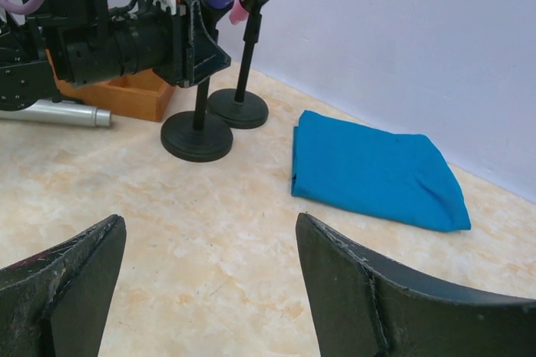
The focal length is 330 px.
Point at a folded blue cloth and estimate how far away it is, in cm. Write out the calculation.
Pixel: (378, 173)
Endpoints: (292, 153), (460, 189)
Span in the image = √((460 - 292)² + (189 - 153)²) = 172 px
Physical span ≈ 24.0 cm
Depth = focal length × physical span / span in the image = 330 × 24.0 / 172 = 46.0 cm
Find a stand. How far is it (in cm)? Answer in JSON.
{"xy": [196, 135], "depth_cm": 50.2}
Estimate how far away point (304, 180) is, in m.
0.453
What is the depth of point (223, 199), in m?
0.437
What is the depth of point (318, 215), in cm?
44.0
